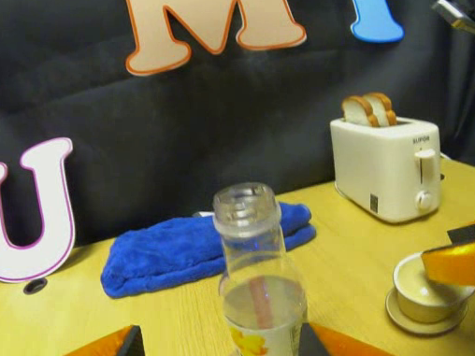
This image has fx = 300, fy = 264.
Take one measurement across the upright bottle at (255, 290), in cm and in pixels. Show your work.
True size ~ 4.9 cm
Opposite edges: (220, 294), (302, 287)
Size in the image = sqrt((302 - 220)**2 + (294 - 287)**2) = 82 px
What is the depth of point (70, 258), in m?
0.523
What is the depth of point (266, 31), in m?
0.454
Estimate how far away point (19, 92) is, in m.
0.434
